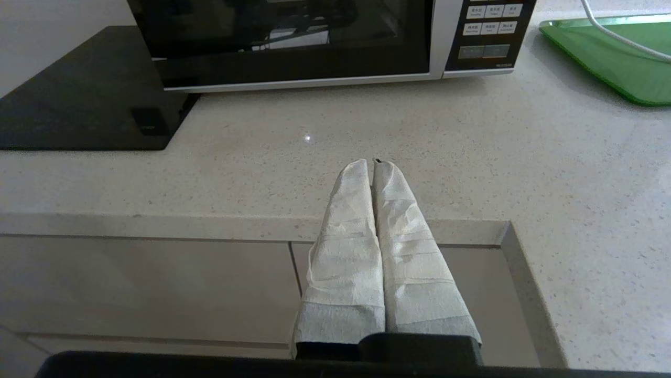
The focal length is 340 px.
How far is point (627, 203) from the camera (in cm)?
31.8
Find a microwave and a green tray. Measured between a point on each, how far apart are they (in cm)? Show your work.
Microwave: at (229, 45), depth: about 42.5 cm
Green tray: at (637, 74), depth: about 46.2 cm
Difference in the image plane: about 55.3 cm
Depth difference = 46.2 - 42.5 = 3.7 cm
Straight-line distance = sqrt(difference in the image plane^2 + depth difference^2) = sqrt(55.3^2 + 3.7^2) = 55.4 cm
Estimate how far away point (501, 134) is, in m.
0.392
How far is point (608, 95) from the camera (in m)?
0.437
